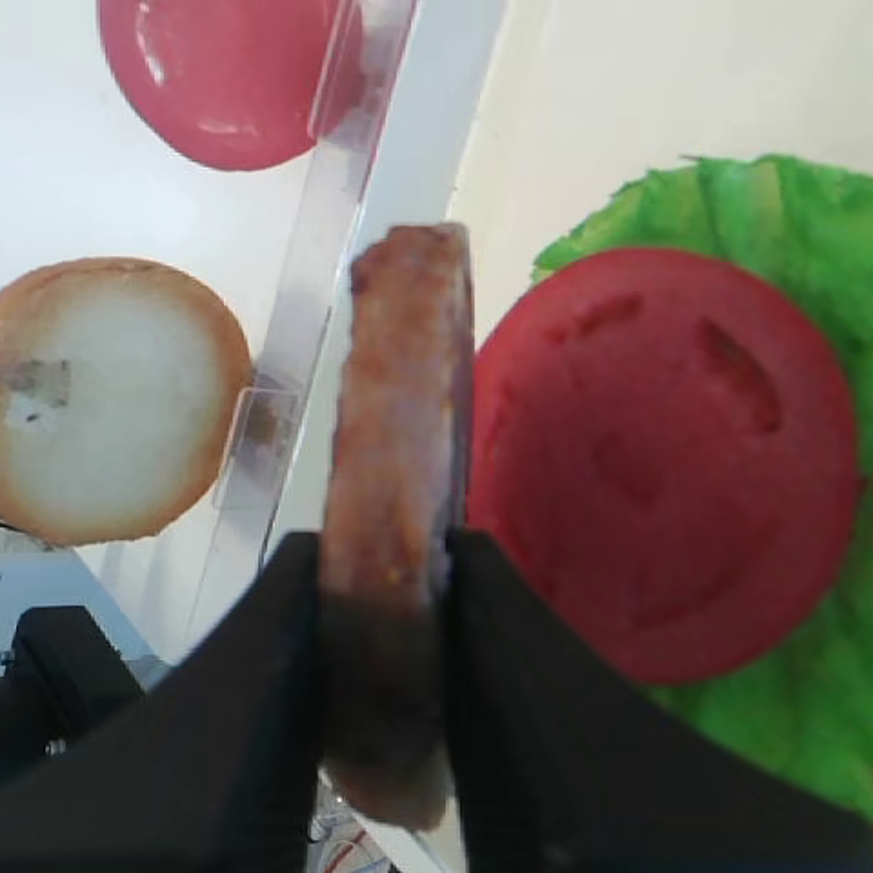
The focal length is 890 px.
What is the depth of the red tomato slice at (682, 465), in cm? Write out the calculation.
Real size: about 8.0 cm
Endpoints: (521, 300), (817, 603)
Size in the image = sqrt((817 - 521)^2 + (603 - 300)^2) = 424 px
Depth = focal length * real size / size in the image = 890 * 8.0 / 424 = 16.8 cm
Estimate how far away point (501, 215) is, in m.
0.24
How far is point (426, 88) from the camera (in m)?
0.24
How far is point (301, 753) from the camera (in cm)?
9.2
